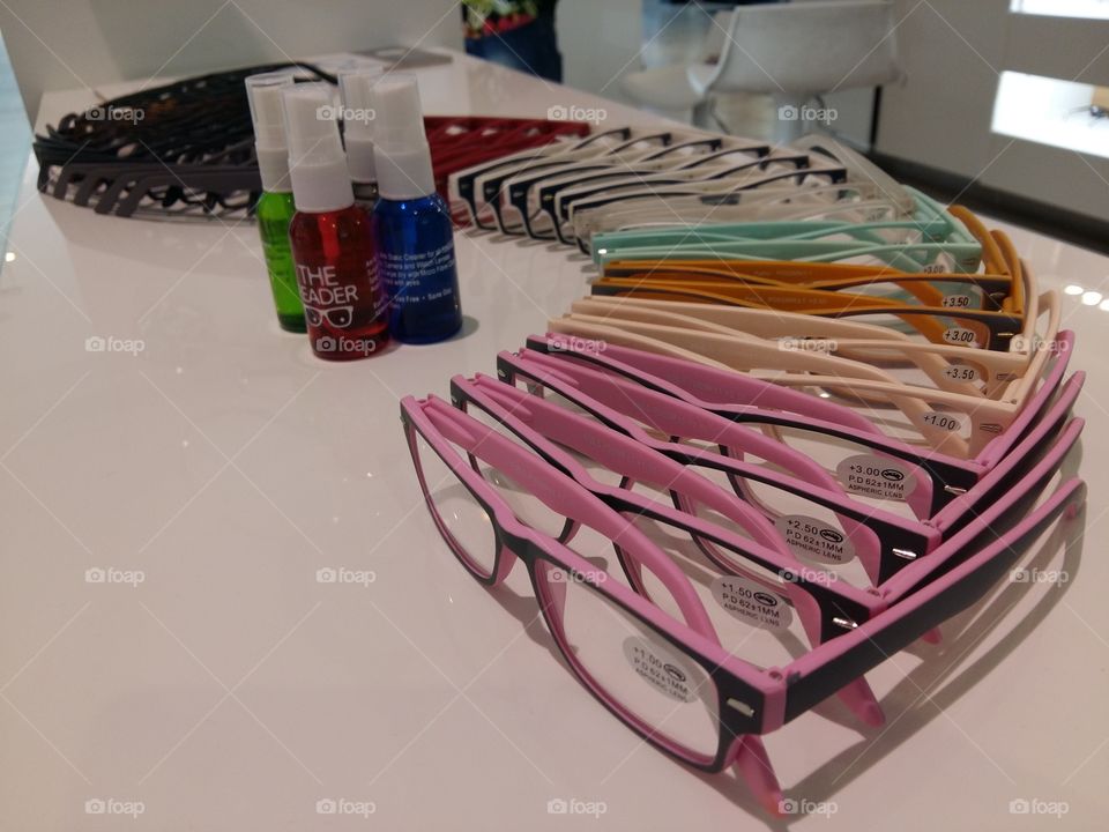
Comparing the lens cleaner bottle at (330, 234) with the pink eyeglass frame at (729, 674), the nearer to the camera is the pink eyeglass frame.
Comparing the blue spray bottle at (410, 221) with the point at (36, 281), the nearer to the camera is the blue spray bottle at (410, 221).
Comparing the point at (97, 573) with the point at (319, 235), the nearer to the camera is the point at (97, 573).
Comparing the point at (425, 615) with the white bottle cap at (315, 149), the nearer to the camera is the point at (425, 615).
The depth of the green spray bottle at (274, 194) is 44.6 centimetres.
